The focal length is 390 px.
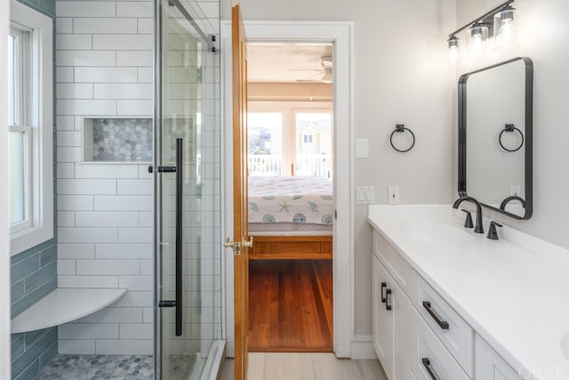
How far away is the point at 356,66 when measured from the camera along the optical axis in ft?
8.30

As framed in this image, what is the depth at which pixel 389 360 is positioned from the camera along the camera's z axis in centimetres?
211

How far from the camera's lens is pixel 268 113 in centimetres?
757

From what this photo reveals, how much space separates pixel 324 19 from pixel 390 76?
1.86 ft

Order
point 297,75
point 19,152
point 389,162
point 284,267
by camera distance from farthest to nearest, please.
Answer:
1. point 297,75
2. point 284,267
3. point 389,162
4. point 19,152

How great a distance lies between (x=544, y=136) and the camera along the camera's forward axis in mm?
1714

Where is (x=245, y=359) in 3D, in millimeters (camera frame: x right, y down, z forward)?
(-212, 924, 2133)

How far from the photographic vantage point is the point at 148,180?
2.46 meters

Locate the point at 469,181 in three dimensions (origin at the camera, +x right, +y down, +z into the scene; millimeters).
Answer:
(1131, -54, 2379)

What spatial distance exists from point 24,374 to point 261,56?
4374mm

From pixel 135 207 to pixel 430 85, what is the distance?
2.05 metres

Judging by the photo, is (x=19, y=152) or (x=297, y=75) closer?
(x=19, y=152)

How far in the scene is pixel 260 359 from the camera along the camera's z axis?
2564 mm

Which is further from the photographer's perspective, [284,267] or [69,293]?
[284,267]

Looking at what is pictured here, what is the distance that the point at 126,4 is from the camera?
2.40 meters

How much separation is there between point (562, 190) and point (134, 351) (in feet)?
8.37

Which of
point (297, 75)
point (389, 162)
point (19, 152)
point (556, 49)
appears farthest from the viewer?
point (297, 75)

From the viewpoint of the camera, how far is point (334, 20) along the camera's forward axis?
2.51 meters

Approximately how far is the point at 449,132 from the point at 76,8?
2.46 m

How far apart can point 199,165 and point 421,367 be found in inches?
54.9

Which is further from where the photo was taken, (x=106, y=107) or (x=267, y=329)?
(x=267, y=329)

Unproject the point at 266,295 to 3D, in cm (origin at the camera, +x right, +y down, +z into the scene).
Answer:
(-17, 99, 366)

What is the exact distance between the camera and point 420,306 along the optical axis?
1625 millimetres
